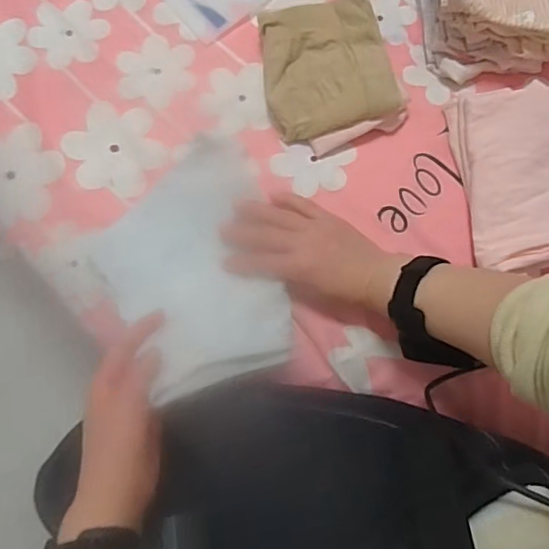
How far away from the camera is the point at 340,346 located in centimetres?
50.6

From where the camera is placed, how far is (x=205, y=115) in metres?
0.54

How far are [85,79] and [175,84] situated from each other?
88mm

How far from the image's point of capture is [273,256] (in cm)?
48.3

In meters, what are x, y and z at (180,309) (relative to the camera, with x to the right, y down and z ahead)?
(-0.076, 0.026, 0.473)

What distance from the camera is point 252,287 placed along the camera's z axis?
49.4cm

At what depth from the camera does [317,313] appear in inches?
19.71

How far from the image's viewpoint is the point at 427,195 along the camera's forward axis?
520 mm

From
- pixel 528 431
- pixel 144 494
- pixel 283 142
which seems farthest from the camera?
pixel 283 142

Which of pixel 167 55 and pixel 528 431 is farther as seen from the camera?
pixel 167 55

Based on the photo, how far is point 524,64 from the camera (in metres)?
0.53

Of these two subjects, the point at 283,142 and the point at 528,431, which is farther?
the point at 283,142

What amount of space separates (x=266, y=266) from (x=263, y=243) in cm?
2.1

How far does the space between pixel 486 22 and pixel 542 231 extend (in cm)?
19.3

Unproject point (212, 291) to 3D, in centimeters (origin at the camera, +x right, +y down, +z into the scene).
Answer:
(-5.2, 1.2, 48.7)

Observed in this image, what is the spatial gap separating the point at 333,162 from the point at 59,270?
0.28 m

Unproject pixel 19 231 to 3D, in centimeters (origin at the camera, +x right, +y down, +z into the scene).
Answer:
(-24.6, -4.5, 56.3)

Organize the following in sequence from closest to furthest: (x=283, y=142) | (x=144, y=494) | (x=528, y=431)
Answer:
1. (x=144, y=494)
2. (x=528, y=431)
3. (x=283, y=142)

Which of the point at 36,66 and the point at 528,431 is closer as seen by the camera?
the point at 528,431

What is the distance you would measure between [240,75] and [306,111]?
0.08m

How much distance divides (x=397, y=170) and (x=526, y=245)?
13.7cm

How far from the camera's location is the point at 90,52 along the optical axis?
0.55m

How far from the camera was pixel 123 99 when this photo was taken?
1.798ft
